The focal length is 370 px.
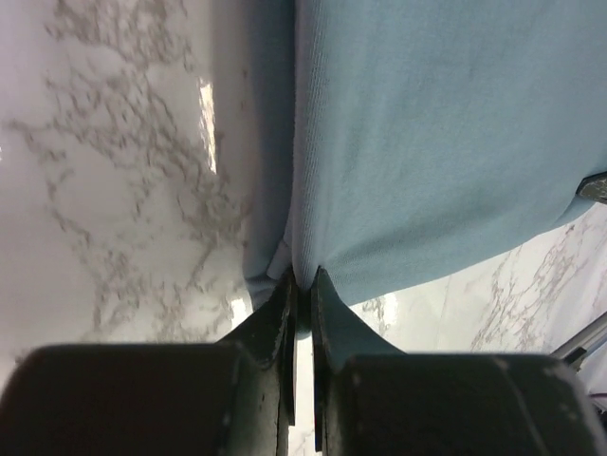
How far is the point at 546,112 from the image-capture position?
21.5 cm

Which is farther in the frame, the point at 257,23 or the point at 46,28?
the point at 257,23

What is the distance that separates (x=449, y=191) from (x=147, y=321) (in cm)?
16.0

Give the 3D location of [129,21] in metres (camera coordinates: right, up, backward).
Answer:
(-0.048, 0.056, -0.098)

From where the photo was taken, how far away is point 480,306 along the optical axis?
30.0 cm

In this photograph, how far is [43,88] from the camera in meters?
0.095

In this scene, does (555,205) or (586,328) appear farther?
(586,328)

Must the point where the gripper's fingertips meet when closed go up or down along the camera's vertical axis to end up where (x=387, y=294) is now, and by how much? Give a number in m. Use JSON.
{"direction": "down", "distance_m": 0.019}

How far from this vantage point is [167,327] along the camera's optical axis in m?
0.148

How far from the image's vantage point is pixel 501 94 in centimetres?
18.9

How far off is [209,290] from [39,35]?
9.8 cm

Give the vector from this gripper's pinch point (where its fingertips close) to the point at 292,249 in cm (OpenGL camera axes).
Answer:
(-0.5, 1.1, -0.2)

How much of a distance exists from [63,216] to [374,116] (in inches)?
4.57

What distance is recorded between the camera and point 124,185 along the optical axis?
0.116m

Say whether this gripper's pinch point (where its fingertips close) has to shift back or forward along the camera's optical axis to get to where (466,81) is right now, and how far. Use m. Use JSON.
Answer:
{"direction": "forward", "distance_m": 0.023}

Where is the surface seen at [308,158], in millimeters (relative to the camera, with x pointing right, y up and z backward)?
(0, 26, -136)

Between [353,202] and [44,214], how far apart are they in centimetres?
11.2

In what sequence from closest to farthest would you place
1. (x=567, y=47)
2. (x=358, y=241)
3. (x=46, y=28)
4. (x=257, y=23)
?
(x=46, y=28), (x=257, y=23), (x=358, y=241), (x=567, y=47)

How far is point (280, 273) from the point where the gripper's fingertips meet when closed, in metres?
0.015

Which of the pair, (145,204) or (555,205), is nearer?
(145,204)

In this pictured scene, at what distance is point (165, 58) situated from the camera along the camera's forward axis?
0.350 ft

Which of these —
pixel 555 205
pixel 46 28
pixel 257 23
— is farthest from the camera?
pixel 555 205

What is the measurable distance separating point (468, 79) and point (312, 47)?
0.297 ft

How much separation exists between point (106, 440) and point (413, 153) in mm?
168

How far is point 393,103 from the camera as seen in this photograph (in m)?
0.155

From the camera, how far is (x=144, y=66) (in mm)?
105

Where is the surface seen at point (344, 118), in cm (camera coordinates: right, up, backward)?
(1.3, 4.2, -14.0)
